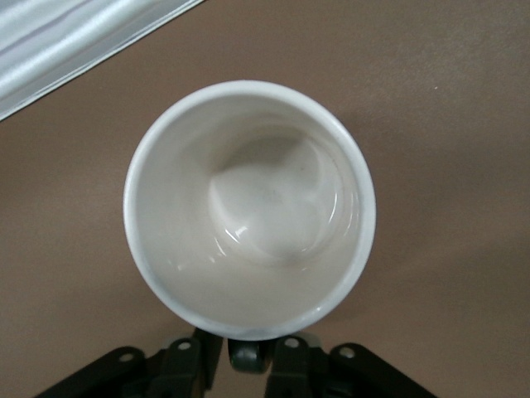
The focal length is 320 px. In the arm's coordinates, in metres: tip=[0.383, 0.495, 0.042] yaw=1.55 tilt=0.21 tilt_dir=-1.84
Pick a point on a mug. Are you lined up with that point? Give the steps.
Mug: pixel (248, 207)
Where the gripper would land: (245, 317)
Offset right in the picture ≈ -0.008 m
Offset up in the picture ≈ 0.053 m
Picture right, in the arm's axes = (cos(yaw), sin(yaw)) = (cos(1.55), sin(1.55)) = (0.021, 1.000)
Picture up, in the arm's axes = (-sin(yaw), cos(yaw)) = (-1.000, 0.021)
Move = offset right · picture right + offset up · picture up = -0.008 · (0.021, 1.000) + 0.053 · (-1.000, 0.021) = (-0.053, -0.007) m
Goal = tip + move = (0.383, 0.495) + (-0.053, -0.007) = (0.330, 0.488) m
Distance to move = √((-0.053)² + (-0.007)²) = 0.053 m
Lined up (within 0.02 m)? 0.053 ≥ 0.02, so no
